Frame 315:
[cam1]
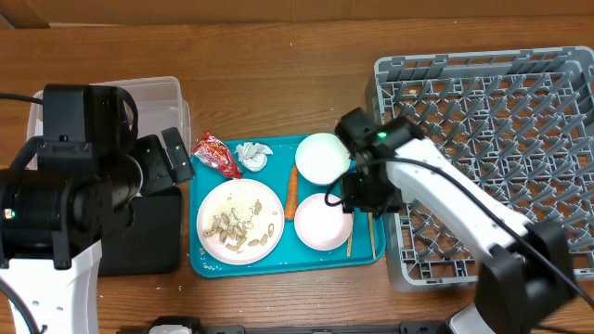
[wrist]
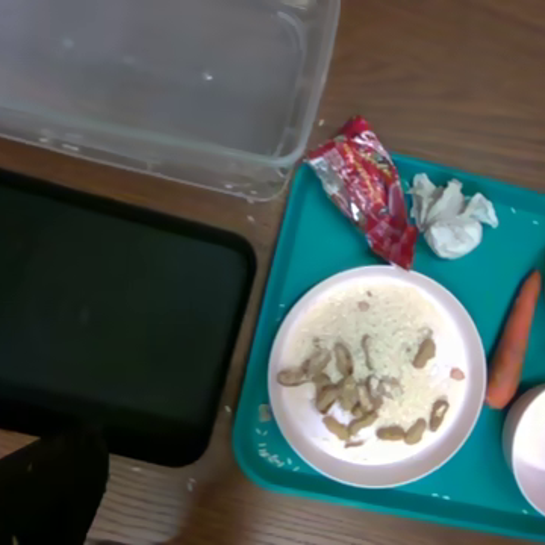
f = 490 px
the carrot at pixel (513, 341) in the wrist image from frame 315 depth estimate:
17 in
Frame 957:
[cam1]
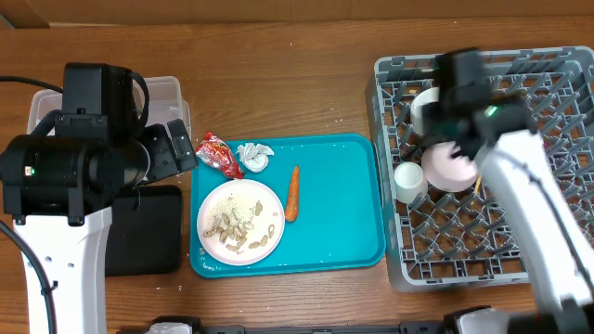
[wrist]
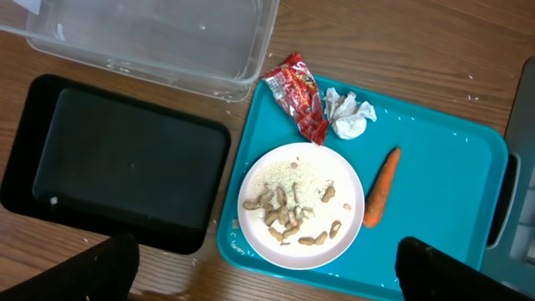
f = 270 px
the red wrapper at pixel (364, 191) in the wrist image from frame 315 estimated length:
5 in
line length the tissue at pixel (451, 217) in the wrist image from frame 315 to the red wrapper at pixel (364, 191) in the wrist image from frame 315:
3 in
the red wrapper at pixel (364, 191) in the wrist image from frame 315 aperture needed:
2 in
